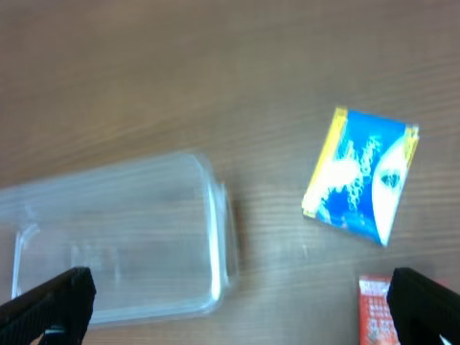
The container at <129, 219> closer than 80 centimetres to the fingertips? Yes.
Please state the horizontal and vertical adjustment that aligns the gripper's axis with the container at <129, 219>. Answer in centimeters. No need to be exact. Left by 13 centimetres; down by 14 centimetres.
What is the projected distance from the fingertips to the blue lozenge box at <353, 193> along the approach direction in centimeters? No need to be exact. Roughly 19 centimetres.
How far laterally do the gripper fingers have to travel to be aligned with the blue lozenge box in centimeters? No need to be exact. Right by 11 centimetres.
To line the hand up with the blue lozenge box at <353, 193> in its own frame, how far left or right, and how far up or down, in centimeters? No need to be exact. Right by 11 centimetres; down by 7 centimetres.
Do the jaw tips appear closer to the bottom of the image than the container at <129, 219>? Yes.
